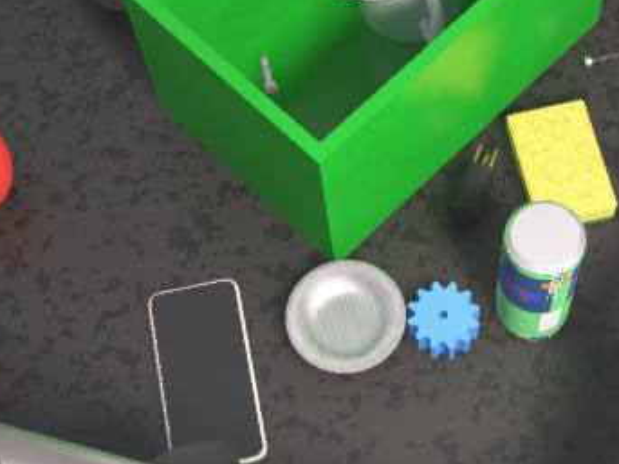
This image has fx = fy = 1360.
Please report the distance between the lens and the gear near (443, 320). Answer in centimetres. approx. 98.3 centimeters
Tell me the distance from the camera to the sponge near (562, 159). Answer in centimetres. approx. 102.6 centimeters
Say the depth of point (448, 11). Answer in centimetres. approx. 108.7 centimeters
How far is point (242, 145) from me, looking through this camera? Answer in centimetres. approx. 99.2 centimeters
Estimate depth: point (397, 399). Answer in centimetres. approx. 98.6 centimeters
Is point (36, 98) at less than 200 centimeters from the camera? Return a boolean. true
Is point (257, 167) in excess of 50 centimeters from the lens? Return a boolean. true
